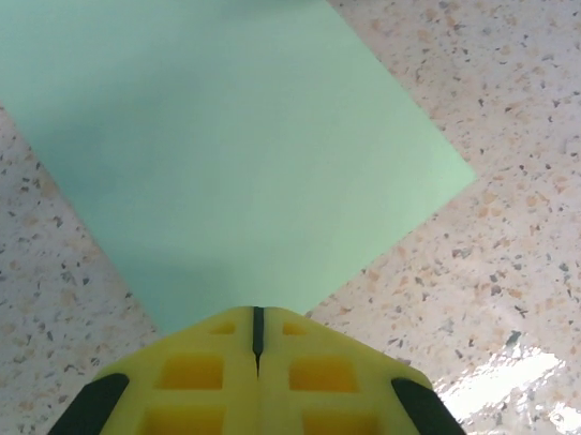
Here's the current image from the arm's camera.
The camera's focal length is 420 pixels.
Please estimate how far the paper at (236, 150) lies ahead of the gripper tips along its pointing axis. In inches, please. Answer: About 2.3 in
